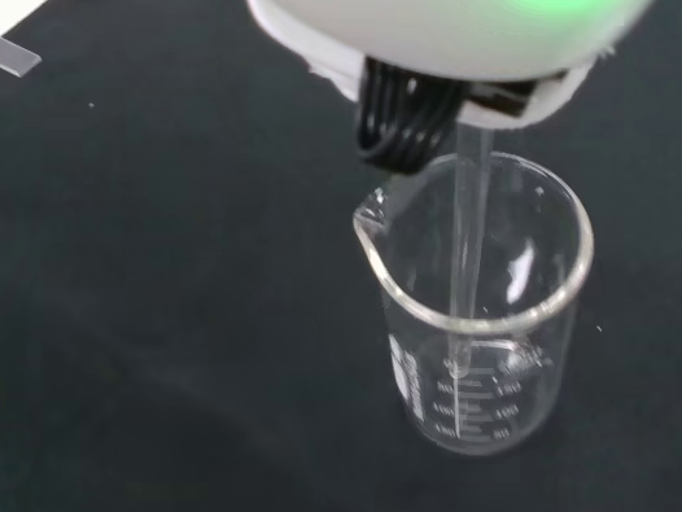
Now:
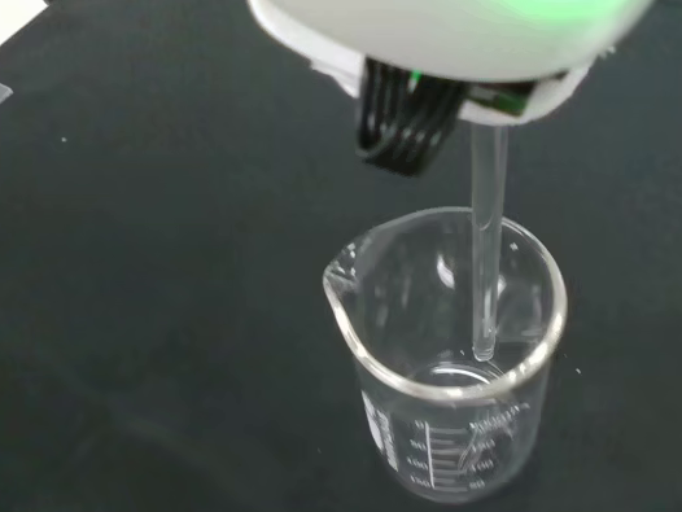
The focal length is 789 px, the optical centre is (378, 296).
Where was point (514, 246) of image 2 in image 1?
[539, 191]
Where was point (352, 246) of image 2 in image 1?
[379, 191]
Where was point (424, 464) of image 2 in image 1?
[450, 410]
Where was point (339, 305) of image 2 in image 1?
[370, 245]
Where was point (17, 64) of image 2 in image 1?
[43, 33]
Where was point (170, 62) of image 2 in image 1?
[194, 33]
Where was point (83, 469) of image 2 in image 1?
[111, 419]
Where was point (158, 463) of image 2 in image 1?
[185, 414]
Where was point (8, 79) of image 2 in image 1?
[36, 47]
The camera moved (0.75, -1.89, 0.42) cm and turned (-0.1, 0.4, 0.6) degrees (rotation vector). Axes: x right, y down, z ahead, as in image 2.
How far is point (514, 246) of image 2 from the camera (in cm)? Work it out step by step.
Same point in image 1: (539, 191)
Lens distortion: small
Corrected for the turn = (539, 191) rotated by (0.1, -0.4, -0.6) degrees = (532, 188)
Disparity in y = 188 − 246 = -58 px
Pixels from centre = 188 − 296 = -108 px
Depth = (focal length × move down − pixels from centre × move ahead) ÷ disparity = (789 × (-1.89) − (-108) × 0.42) ÷ (-58) = (-1491.21 − (-45.36)) ÷ (-58) = -1445.85 ÷ (-58) = 24.9 cm
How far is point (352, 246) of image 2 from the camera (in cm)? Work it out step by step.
Same point in image 1: (379, 191)
Lens distortion: small
Corrected for the turn = (379, 191) rotated by (0.1, -0.4, -0.6) degrees = (372, 190)
Disparity in y = 190 − 246 = -56 px
Pixels from centre = 190 − 296 = -106 px
Depth = (focal length × move down − pixels from centre × move ahead) ÷ disparity = (789 × (-1.89) − (-106) × 0.42) ÷ (-56) = (-1491.21 − (-44.52)) ÷ (-56) = -1446.69 ÷ (-56) = 25.8 cm
